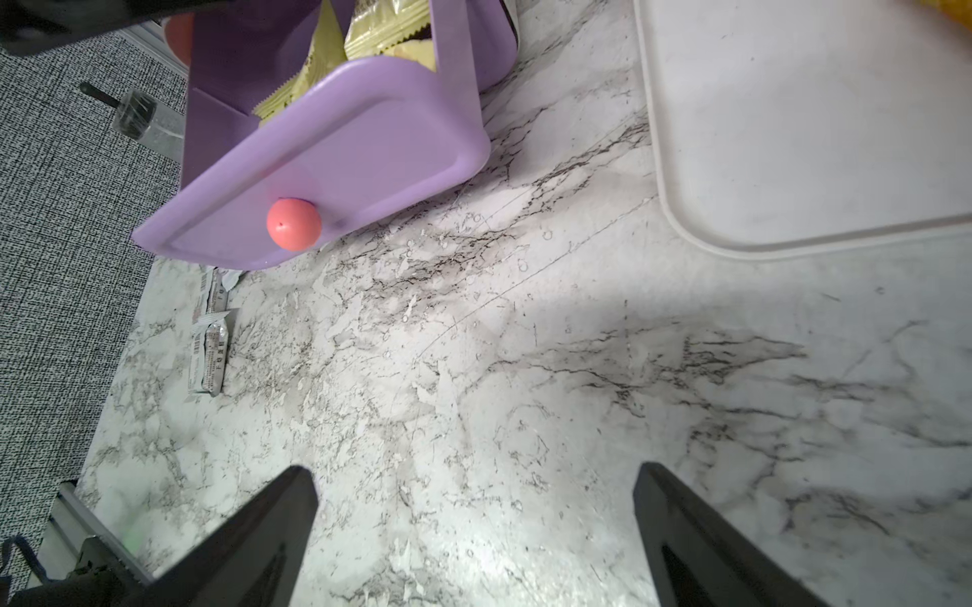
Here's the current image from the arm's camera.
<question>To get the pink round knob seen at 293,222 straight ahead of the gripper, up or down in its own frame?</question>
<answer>up</answer>
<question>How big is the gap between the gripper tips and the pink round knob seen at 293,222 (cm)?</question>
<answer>13.2 cm</answer>
